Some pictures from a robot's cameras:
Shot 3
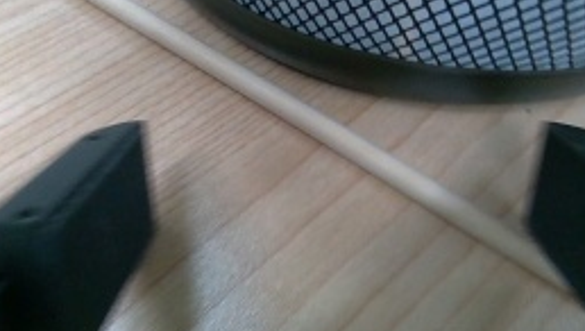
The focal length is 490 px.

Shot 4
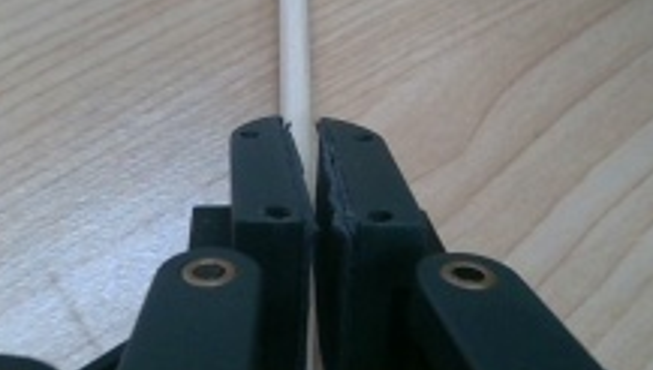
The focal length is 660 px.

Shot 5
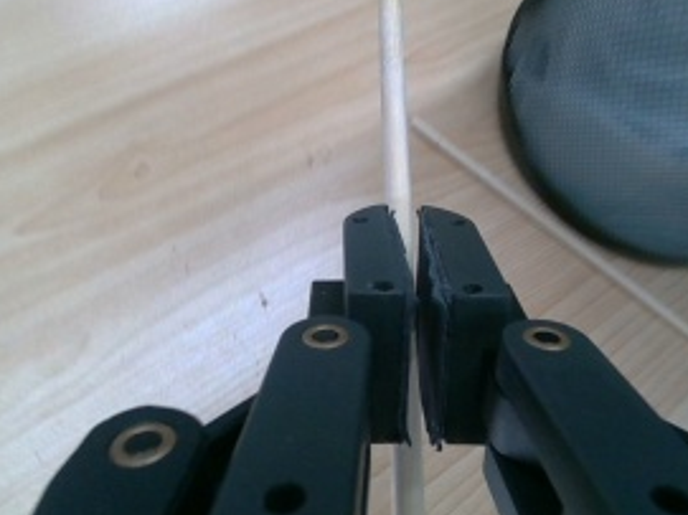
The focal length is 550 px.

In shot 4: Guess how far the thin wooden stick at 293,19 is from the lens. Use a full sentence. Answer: In camera coordinates, the thin wooden stick at 293,19 has a depth of 12.8 centimeters.
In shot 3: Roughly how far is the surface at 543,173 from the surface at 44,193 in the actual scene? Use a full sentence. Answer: In the real scene, the surface at 543,173 and the surface at 44,193 are separated by 8.3 centimeters, point to point.
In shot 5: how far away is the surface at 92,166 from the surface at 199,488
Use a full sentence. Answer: The surface at 92,166 lies at a distance from the surface at 199,488 of about 25.1 centimeters.
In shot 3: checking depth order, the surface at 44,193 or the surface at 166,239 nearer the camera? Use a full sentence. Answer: Of the surface at 44,193 and the surface at 166,239, nearest the camera position is the surface at 44,193.
